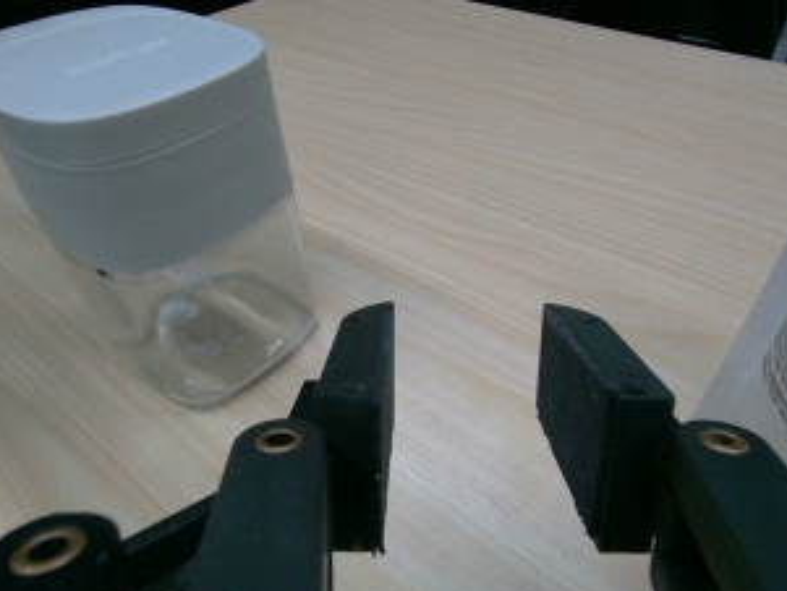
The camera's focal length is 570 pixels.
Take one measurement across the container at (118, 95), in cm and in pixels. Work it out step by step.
Real span ≈ 7.4 cm
Edges: (56, 243), (275, 114)
Span in the image = √((275 − 56)² + (243 − 114)²) = 254 px
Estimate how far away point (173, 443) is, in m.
0.20
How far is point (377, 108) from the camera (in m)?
0.40
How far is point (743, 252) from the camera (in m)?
0.27
